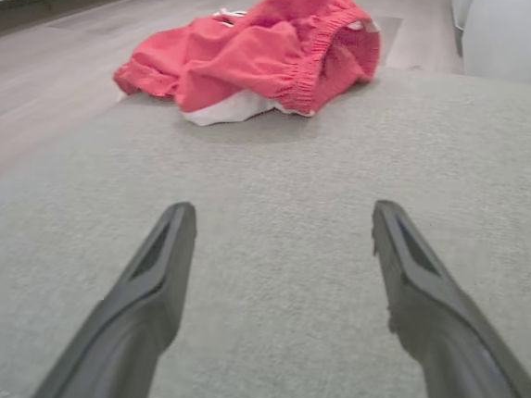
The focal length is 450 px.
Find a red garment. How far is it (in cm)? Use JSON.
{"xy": [284, 51], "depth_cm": 35.1}
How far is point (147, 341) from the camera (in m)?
0.08
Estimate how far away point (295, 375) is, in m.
0.20
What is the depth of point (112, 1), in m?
2.43
